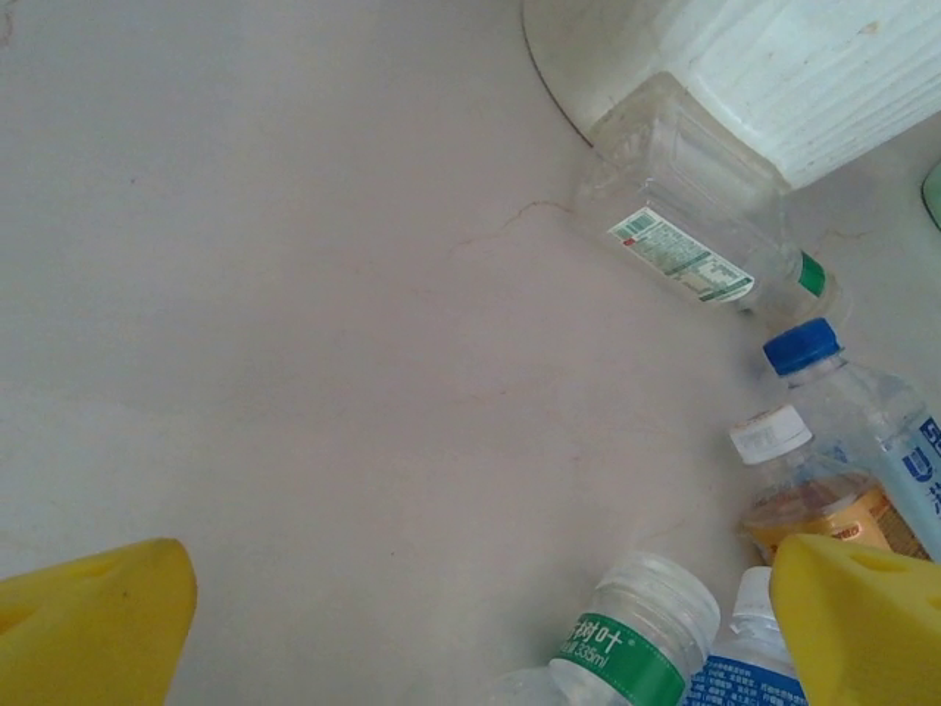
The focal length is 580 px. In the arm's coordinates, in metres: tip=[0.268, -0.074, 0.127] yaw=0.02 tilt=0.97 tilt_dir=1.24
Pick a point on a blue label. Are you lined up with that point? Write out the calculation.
Blue label: pixel (727, 683)
Where the gripper would land if it went straight down: (327, 595)
Gap right in the picture ~ 0.123 m
Gap up in the picture ~ -0.027 m
Picture right, in the arm's axes = (cos(yaw), sin(yaw)) = (cos(0.02), sin(0.02)) = (1.000, 0.020)
Picture up, in the arm's axes = (-sin(yaw), cos(yaw)) = (-0.020, 1.000)
Move = gap right * picture right + gap up * picture up = 0.123 * (1.000, 0.020) + (-0.027) * (-0.020, 1.000) = (0.124, -0.025) m
Target = tip + move = (0.268, -0.074) + (0.124, -0.025) = (0.392, -0.099) m
Distance to move = sqrt(0.124**2 + (-0.025)**2) = 0.126 m
Lined up (within 0.02 m)? 0.126 >= 0.02, so no
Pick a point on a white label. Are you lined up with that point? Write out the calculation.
White label: pixel (671, 250)
Where the gripper would land if it went straight down: (327, 595)
Gap right in the picture ~ 0.137 m
Gap up in the picture ~ 0.149 m
Picture right, in the arm's axes = (cos(yaw), sin(yaw)) = (cos(0.02), sin(0.02)) = (1.000, 0.020)
Picture up, in the arm's axes = (-sin(yaw), cos(yaw)) = (-0.020, 1.000)
Move = gap right * picture right + gap up * picture up = 0.137 * (1.000, 0.020) + 0.149 * (-0.020, 1.000) = (0.134, 0.152) m
Target = tip + move = (0.268, -0.074) + (0.134, 0.152) = (0.402, 0.078) m
Distance to move = sqrt(0.134**2 + 0.152**2) = 0.203 m
Lined up (within 0.02 m)? 0.203 >= 0.02, so no
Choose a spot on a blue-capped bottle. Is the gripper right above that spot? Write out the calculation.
Blue-capped bottle: pixel (871, 422)
Where the gripper would land if it went straight down: (327, 595)
Gap right in the picture ~ 0.228 m
Gap up in the picture ~ 0.072 m
Picture right, in the arm's axes = (cos(yaw), sin(yaw)) = (cos(0.02), sin(0.02)) = (1.000, 0.020)
Picture up, in the arm's axes = (-sin(yaw), cos(yaw)) = (-0.020, 1.000)
Move = gap right * picture right + gap up * picture up = 0.228 * (1.000, 0.020) + 0.072 * (-0.020, 1.000) = (0.227, 0.077) m
Target = tip + move = (0.268, -0.074) + (0.227, 0.077) = (0.495, 0.003) m
Distance to move = sqrt(0.227**2 + 0.077**2) = 0.240 m
Lined up (within 0.02 m)? 0.240 >= 0.02, so no
